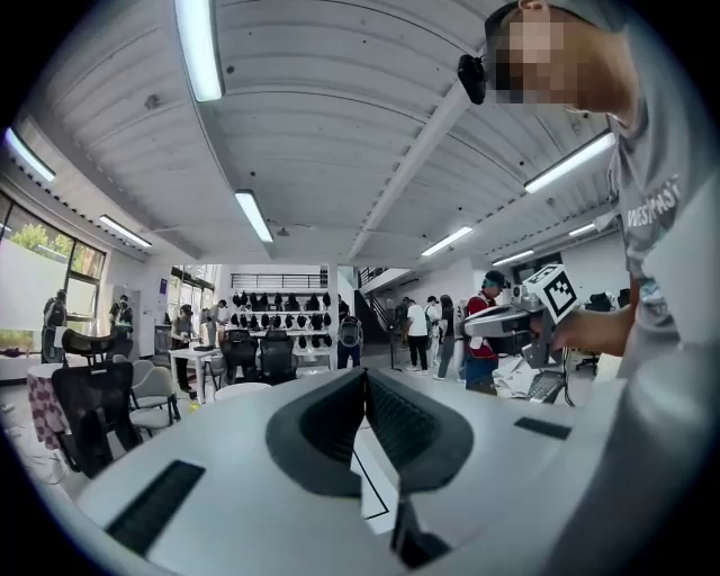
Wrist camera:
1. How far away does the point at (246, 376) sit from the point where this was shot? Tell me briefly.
1.9 m, roughly.
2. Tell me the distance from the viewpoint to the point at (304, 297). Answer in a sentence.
The depth is 3.5 m.
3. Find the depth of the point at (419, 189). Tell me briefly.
Roughly 2.1 m from the viewpoint.
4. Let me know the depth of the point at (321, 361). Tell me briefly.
Somewhere near 3.8 m.
